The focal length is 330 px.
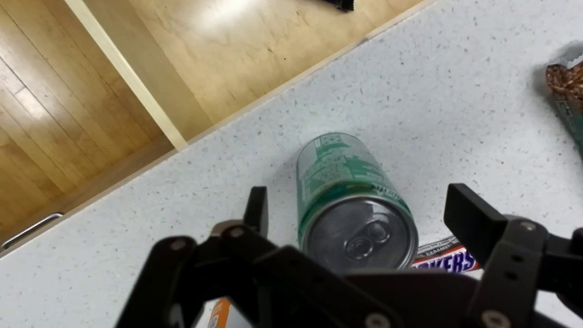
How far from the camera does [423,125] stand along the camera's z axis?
241mm

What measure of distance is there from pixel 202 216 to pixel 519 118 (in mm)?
246

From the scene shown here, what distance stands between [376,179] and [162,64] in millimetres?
279

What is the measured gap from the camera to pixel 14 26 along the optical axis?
1028 millimetres

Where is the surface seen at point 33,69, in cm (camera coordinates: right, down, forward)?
(-83.3, -30.4, 107.1)

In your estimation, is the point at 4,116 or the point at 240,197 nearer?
the point at 240,197

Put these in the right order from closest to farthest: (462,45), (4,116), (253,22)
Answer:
(462,45)
(253,22)
(4,116)

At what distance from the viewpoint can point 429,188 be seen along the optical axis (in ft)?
0.854

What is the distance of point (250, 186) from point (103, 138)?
1.091 meters

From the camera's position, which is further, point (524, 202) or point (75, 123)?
point (75, 123)

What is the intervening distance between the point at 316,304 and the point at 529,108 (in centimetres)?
24.2

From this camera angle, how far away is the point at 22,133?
114.4cm

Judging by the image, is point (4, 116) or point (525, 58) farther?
point (4, 116)

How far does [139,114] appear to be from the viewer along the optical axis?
1.116 meters

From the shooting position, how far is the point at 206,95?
37.9 centimetres

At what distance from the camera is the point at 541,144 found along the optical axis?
0.251 meters

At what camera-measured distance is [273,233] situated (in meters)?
0.268

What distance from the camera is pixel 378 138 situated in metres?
0.243

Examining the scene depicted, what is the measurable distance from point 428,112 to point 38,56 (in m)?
1.255

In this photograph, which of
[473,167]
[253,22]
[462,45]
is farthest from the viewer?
[253,22]

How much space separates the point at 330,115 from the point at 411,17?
3.14 inches

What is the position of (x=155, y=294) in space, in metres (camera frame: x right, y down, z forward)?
(-0.036, 0.034, 0.088)

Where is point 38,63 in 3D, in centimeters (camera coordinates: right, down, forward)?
(-81.1, -32.1, 106.5)
